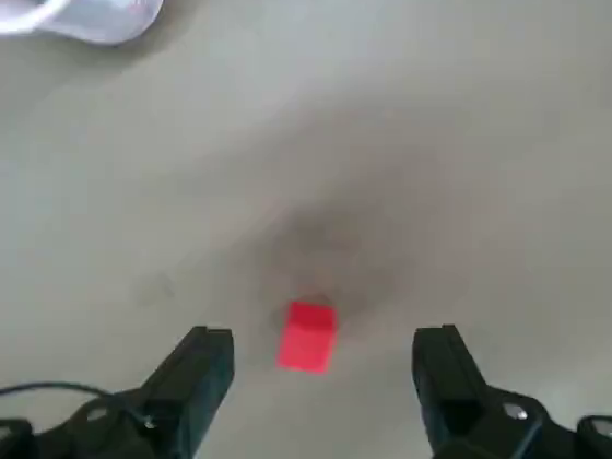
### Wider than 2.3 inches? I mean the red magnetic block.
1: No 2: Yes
1

